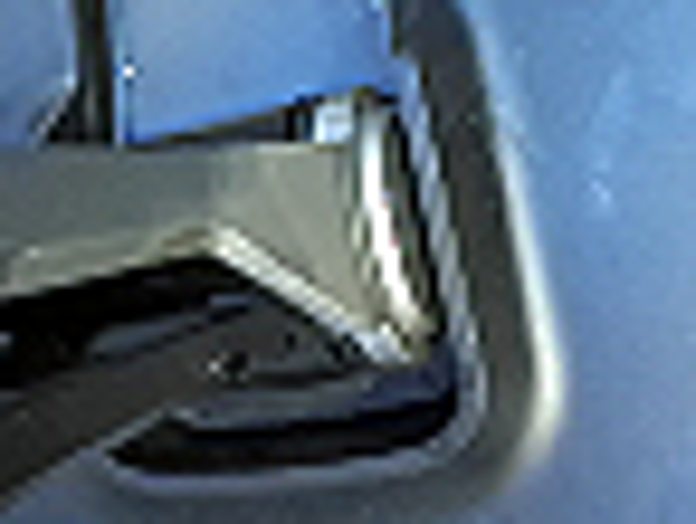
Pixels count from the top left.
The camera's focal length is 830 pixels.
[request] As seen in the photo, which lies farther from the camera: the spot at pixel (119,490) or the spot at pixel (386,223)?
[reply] The spot at pixel (119,490)
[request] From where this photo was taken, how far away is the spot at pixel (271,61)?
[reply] Around 459 mm
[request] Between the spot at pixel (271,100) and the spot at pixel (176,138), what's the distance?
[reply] Around 63 mm
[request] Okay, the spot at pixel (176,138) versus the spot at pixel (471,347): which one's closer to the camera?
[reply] The spot at pixel (471,347)
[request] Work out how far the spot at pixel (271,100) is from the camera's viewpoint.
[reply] Around 457 mm
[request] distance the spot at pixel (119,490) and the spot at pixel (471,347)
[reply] Around 209 mm
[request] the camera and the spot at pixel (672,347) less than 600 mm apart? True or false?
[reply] True
